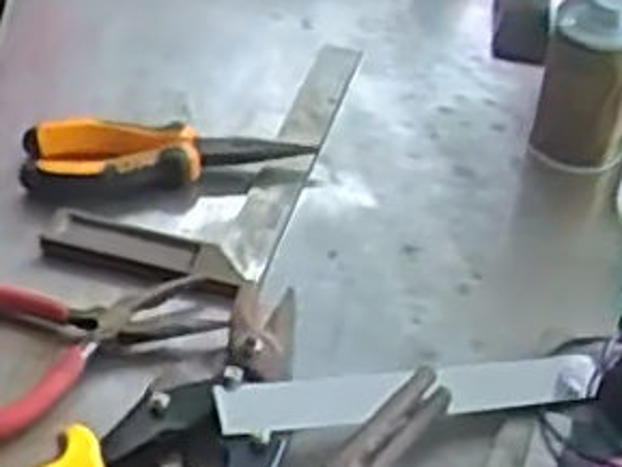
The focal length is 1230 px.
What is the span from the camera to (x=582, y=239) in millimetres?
664

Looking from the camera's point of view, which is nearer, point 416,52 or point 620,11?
point 620,11

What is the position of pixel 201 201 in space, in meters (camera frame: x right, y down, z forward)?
(-0.060, -0.018, 0.672)

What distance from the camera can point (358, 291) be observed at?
620mm

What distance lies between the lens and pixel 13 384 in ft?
1.80

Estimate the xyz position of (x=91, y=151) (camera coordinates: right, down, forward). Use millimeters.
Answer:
(-120, -45, 670)

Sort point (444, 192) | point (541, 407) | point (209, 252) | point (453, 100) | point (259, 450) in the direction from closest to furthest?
1. point (259, 450)
2. point (541, 407)
3. point (209, 252)
4. point (444, 192)
5. point (453, 100)

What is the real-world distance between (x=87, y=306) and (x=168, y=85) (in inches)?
10.46

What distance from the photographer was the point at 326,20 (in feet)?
2.75

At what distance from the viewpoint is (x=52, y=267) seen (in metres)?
0.62

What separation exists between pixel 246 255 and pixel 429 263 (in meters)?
0.10

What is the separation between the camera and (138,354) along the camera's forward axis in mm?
575

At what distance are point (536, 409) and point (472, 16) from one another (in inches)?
14.67

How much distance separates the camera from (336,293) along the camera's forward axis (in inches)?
24.28

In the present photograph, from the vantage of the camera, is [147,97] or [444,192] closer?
[444,192]

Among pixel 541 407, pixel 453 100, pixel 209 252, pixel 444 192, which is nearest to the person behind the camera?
pixel 541 407

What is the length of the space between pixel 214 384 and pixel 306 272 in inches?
3.99

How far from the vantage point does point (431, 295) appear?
0.63 m

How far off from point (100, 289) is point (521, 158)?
27.1cm

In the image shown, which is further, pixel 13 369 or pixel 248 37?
pixel 248 37

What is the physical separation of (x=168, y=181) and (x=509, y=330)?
199 mm

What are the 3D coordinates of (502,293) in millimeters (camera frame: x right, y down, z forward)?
(97, 31, 632)

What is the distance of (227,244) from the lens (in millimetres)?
631
